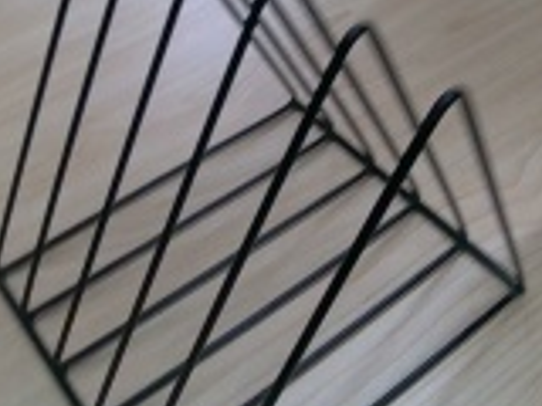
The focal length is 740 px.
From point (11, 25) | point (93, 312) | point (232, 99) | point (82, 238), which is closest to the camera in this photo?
point (93, 312)

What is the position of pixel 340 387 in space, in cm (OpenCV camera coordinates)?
(2.8, 7.7, 31.7)

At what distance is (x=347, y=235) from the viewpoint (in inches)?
14.41

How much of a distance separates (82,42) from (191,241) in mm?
173

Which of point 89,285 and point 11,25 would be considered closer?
point 89,285

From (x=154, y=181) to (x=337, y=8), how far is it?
0.184 m

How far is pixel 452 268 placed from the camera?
355 millimetres

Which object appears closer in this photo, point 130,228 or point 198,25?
point 130,228

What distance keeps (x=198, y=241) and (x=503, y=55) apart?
22.5 centimetres

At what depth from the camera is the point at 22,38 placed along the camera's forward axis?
17.97 inches

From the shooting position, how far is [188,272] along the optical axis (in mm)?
350

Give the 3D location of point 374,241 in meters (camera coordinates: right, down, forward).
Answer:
(0.049, 0.018, 0.364)

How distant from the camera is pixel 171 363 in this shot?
1.051 ft

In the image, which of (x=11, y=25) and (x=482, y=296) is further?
(x=11, y=25)

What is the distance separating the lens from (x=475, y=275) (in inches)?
13.88

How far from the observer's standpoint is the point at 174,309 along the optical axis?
337 mm

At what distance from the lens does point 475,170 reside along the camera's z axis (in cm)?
39.4

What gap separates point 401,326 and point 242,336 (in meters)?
0.071

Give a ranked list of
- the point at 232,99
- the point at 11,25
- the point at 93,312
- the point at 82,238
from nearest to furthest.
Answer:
1. the point at 93,312
2. the point at 82,238
3. the point at 232,99
4. the point at 11,25

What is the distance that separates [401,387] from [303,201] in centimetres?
10.6

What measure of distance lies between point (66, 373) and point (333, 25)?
0.274m

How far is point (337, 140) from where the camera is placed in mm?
404

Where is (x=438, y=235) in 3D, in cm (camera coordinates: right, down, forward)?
(8.1, 1.5, 36.7)
